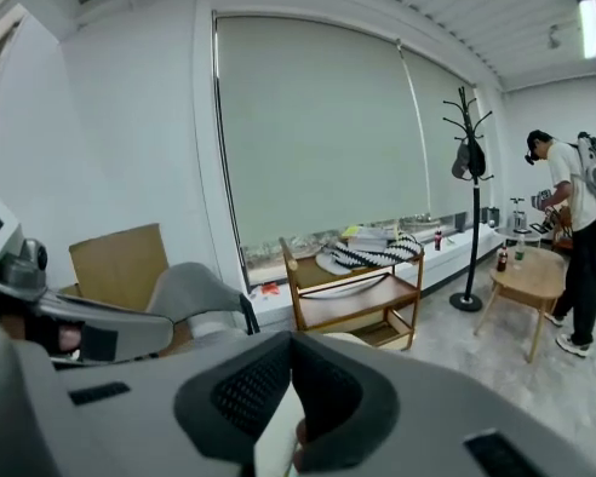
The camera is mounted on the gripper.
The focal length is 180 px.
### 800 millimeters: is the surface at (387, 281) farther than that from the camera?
Yes.

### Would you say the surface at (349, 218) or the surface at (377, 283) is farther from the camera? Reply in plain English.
The surface at (349, 218) is the farther one.

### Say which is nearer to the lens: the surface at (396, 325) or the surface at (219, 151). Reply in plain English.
The closer one is the surface at (219, 151).

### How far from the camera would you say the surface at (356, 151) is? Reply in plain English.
Looks like 1288 millimeters.

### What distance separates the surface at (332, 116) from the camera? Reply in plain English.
1193 millimeters.

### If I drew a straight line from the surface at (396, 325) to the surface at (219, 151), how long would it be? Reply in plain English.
I get 1579 millimeters.

